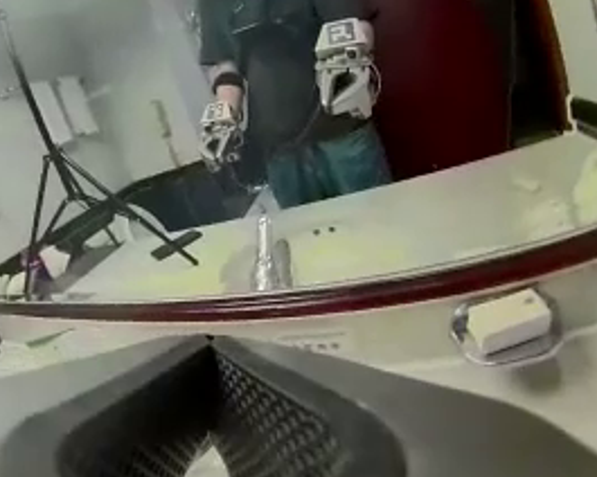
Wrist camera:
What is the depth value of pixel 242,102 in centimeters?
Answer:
93.3 cm
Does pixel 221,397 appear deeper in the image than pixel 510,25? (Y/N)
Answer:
N
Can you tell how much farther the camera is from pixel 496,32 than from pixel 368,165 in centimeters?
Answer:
27.2 cm
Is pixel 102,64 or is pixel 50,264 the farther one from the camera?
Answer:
pixel 102,64
